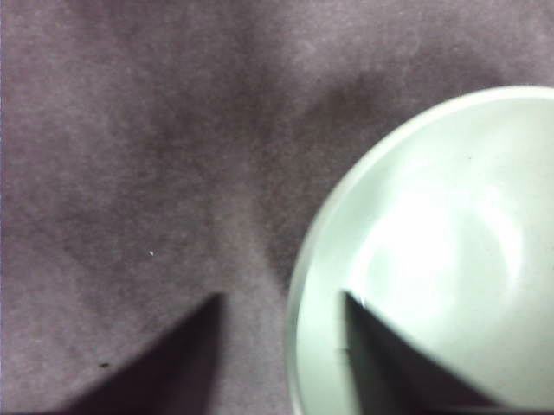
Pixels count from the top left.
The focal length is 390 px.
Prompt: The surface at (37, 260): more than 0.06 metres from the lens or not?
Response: Yep.

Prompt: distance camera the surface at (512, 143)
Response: Somewhere near 0.13 metres.

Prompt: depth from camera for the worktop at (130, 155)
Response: It's about 0.15 metres away.

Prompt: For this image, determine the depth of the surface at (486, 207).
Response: Looks like 0.15 metres.

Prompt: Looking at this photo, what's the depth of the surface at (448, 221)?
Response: Roughly 0.16 metres from the viewpoint.

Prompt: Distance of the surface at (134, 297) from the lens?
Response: 0.15 metres or so.

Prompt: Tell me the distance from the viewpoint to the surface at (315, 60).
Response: About 0.15 metres from the camera.

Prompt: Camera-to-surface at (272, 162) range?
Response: Its depth is about 0.15 metres.

